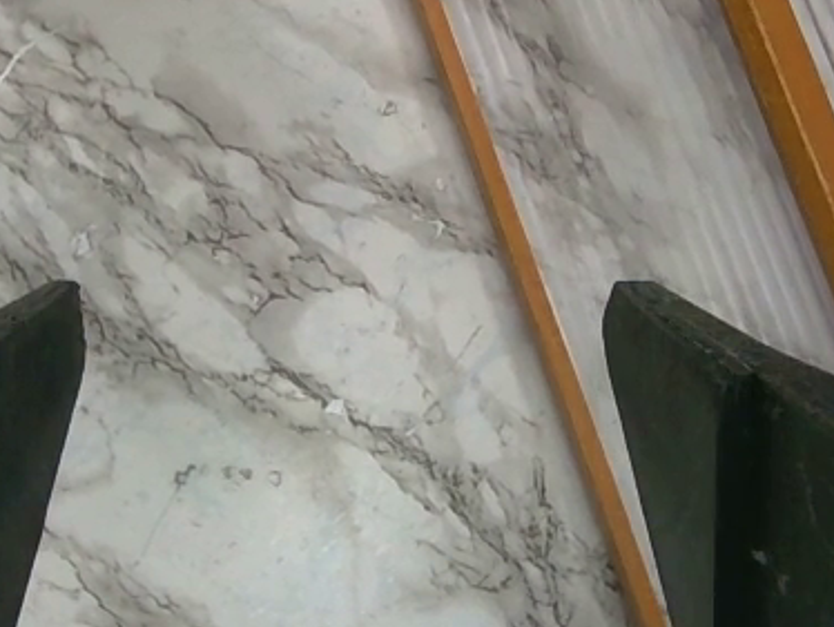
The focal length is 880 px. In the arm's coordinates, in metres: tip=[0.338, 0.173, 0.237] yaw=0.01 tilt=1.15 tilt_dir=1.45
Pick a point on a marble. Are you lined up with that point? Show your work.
Marble: pixel (92, 39)
Where the gripper would land if lowered straight down: (209, 364)
Error right in the image ~ -0.054 m
Error up in the image ~ 0.134 m
Image right, in the arm's axes = (cos(yaw), sin(yaw)) = (cos(0.01), sin(0.01)) = (1.000, 0.010)
Image up, in the arm's axes = (-sin(yaw), cos(yaw)) = (-0.010, 1.000)
Move = error right * image right + error up * image up = -0.054 * (1.000, 0.010) + 0.134 * (-0.010, 1.000) = (-0.055, 0.133) m
Target = tip + move = (0.338, 0.173) + (-0.055, 0.133) = (0.283, 0.306) m
Length of the move = sqrt((-0.055)**2 + 0.133**2) = 0.144 m
Lined up (within 0.02 m)? 0.144 >= 0.02, so no
